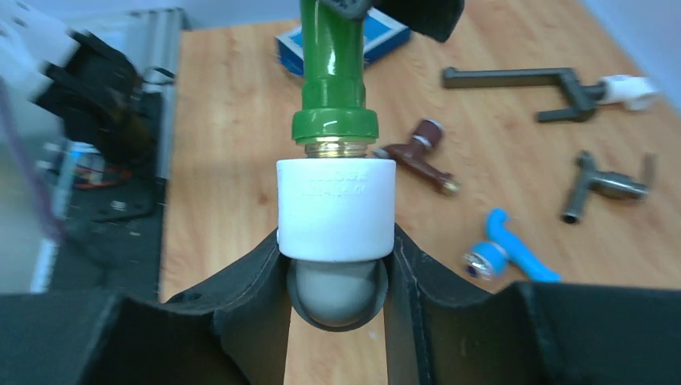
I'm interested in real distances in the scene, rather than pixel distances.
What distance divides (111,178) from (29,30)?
17.9 centimetres

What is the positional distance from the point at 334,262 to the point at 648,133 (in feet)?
1.876

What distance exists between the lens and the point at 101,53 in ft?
1.108

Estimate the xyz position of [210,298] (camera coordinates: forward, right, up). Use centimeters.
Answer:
(7.1, -2.6, -2.3)

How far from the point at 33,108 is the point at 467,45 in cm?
66.2

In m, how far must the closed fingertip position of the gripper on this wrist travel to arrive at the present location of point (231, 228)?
0.279

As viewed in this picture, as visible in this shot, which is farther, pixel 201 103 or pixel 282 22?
pixel 282 22

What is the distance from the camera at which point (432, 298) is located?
6.9 cm

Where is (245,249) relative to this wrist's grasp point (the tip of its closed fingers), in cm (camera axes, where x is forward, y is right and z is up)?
(23.9, -9.8, -4.8)

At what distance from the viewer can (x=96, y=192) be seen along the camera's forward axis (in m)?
0.418

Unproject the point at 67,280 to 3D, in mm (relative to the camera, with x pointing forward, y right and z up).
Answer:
(365, -289, -96)

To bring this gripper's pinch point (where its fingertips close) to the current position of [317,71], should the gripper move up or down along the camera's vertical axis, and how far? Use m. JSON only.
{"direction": "up", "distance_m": 0.053}

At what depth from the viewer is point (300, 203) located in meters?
0.101

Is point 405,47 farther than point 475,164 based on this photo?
Yes

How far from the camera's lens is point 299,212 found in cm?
10.1

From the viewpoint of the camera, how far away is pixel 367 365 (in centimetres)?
32.9

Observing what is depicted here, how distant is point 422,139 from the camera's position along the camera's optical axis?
428 mm

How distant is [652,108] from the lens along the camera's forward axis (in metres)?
0.489

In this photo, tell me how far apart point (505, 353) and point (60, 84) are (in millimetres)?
394

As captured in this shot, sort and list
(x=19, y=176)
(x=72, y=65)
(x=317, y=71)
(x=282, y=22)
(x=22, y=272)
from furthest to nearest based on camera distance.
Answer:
(x=282, y=22)
(x=19, y=176)
(x=22, y=272)
(x=72, y=65)
(x=317, y=71)

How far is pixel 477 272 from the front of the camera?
348mm

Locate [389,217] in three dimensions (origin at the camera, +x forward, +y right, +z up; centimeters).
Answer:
(10.7, 1.6, -0.8)

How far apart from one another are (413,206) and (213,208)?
24.2 cm

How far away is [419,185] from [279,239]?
0.340m

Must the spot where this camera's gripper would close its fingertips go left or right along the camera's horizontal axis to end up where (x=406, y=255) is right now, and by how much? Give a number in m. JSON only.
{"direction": "right", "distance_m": 0.027}

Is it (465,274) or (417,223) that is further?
(417,223)

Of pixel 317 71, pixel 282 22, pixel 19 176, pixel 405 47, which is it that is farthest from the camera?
pixel 282 22
